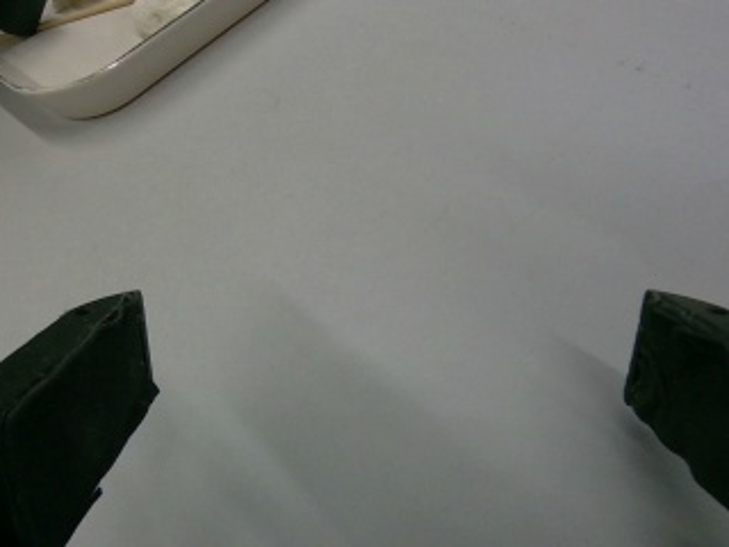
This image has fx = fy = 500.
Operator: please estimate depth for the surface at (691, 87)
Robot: It's about 148 millimetres away.
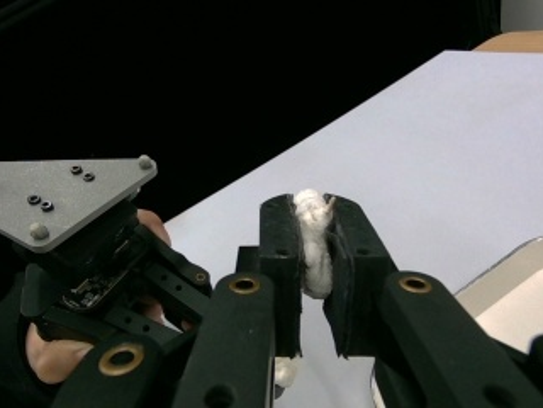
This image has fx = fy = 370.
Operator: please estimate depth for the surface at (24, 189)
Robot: It's about 146 millimetres away.
